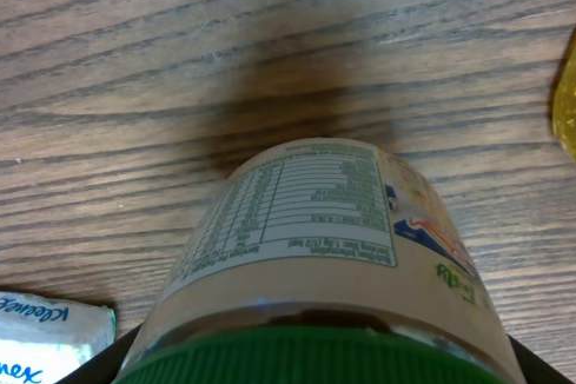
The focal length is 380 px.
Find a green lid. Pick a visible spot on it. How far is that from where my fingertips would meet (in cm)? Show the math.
Where the fingertips would meet: pixel (311, 331), depth ≈ 9.5 cm
Green lid: pixel (312, 366), depth ≈ 4.5 cm
Forward = object depth - fingertip depth = 4.5 - 9.5 = -5.0 cm
Right of the fingertips ≈ 0.1 cm
Down from the fingertips ≈ -1.4 cm
Total distance = sqrt(forward^2 + right^2 + down^2) = sqrt((-5.0)^2 + 0.1^2 + (-1.4)^2) = 5.2 cm
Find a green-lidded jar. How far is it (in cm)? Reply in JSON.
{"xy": [323, 309], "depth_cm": 5.1}
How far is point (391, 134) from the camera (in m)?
0.122
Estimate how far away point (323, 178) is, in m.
0.079
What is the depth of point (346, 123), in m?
0.120
